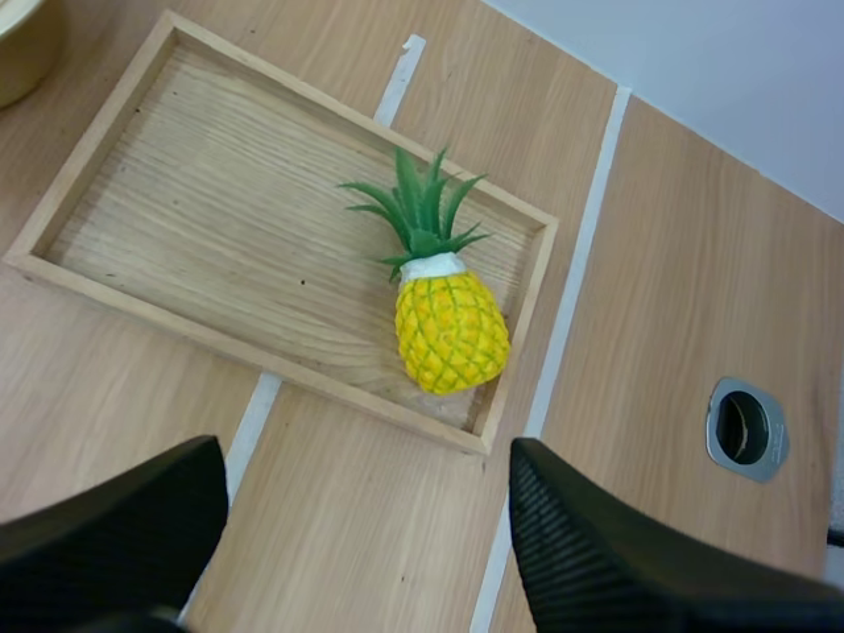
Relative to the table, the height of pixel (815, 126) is 59 millimetres.
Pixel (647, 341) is 0 millimetres above the table.
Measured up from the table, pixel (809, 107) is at 68 millimetres.
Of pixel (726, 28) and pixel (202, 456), pixel (202, 456) is higher.
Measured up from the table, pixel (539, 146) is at 0 millimetres.
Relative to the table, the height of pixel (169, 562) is 189 millimetres.
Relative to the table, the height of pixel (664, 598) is 250 millimetres.
